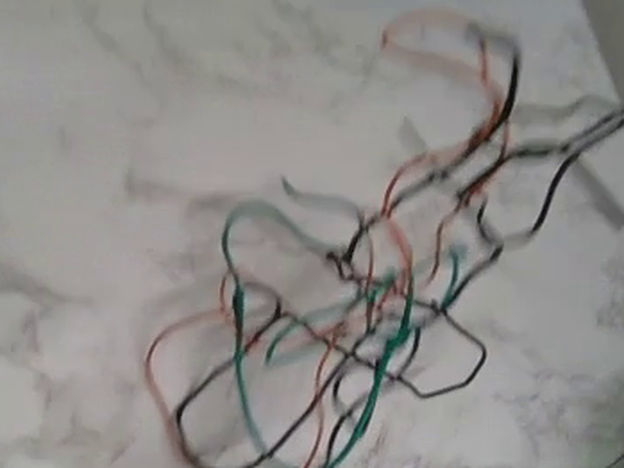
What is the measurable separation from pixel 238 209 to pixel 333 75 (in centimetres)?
13.6

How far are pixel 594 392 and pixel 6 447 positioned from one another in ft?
1.453

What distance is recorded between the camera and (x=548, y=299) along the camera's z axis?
0.551m

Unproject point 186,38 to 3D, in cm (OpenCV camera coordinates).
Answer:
(-7.2, -11.1, 40.5)

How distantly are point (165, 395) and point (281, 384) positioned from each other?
70 mm

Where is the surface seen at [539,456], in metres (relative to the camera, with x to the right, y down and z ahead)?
(0.154, 0.153, 0.485)

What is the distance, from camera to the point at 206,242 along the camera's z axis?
0.367m

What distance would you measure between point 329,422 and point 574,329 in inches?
10.44

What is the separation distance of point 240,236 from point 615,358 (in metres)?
0.361

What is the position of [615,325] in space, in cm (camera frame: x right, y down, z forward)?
(24.7, 7.7, 60.1)

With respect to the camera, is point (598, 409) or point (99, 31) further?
point (598, 409)

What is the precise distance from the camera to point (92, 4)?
1.216 ft

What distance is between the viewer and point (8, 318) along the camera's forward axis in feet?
0.940

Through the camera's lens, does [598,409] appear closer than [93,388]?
No

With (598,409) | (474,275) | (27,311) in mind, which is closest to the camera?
(27,311)

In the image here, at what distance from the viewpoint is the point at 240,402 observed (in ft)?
1.139

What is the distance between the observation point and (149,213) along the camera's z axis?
0.350 metres

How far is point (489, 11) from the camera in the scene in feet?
2.071

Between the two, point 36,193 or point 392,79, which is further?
point 392,79

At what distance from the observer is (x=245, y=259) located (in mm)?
379

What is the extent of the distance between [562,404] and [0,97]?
1.401ft

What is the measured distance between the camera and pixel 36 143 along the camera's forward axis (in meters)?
0.323

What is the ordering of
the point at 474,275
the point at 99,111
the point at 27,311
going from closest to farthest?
the point at 27,311 < the point at 99,111 < the point at 474,275
